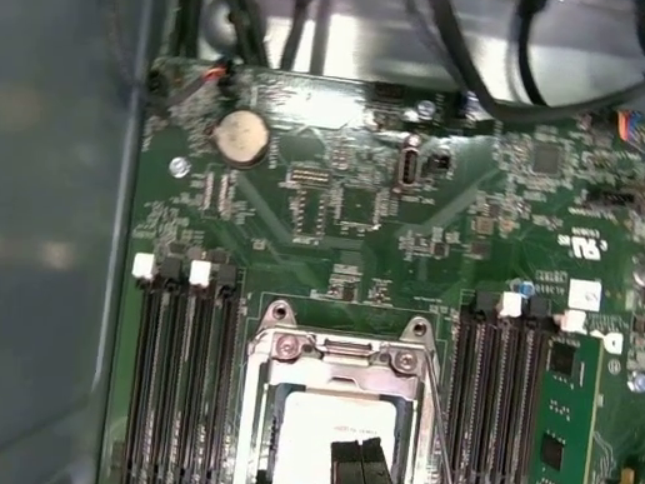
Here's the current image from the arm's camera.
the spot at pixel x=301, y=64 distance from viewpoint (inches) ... 9
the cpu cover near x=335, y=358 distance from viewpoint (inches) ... 7
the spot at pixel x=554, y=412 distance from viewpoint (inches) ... 7
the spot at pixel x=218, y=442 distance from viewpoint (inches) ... 8
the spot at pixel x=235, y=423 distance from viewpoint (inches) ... 8
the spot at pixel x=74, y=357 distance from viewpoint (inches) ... 7
